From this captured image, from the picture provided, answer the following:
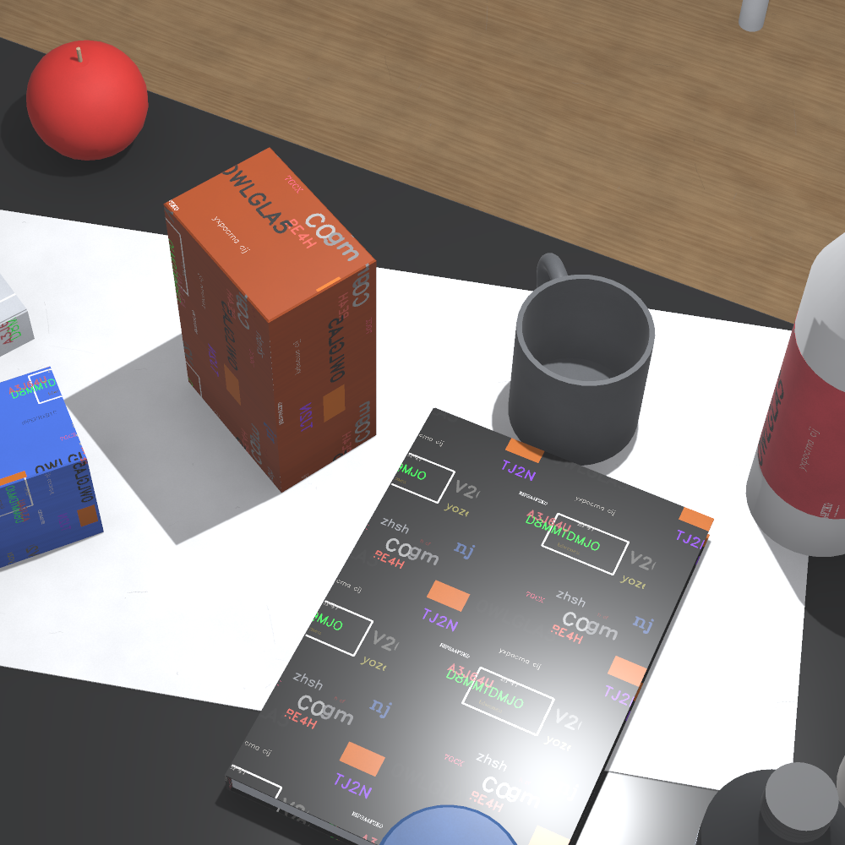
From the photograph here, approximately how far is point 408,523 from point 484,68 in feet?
3.795

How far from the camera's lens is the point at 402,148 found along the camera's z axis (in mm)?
2026

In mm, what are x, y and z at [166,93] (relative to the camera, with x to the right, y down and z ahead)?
(-276, -354, 2063)

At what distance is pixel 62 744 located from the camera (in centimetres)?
97.2

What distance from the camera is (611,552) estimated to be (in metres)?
1.020

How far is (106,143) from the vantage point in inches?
45.53

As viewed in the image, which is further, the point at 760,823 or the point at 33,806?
the point at 33,806

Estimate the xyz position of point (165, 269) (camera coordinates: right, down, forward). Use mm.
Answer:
(-154, -92, 1143)

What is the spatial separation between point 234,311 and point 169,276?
0.190 metres

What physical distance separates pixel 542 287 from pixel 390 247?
146 millimetres

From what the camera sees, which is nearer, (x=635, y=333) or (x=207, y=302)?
(x=207, y=302)

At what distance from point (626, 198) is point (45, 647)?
112.9 cm

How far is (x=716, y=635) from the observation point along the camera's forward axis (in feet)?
3.324

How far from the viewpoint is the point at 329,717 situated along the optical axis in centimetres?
96.3

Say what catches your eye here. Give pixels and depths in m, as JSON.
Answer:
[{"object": "box", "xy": [275, 316], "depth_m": 0.928}, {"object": "mug", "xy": [581, 348], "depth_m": 1.099}]

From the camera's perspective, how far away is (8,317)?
1.086 m

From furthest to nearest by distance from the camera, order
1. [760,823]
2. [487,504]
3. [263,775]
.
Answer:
[487,504]
[263,775]
[760,823]

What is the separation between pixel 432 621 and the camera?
99.4cm
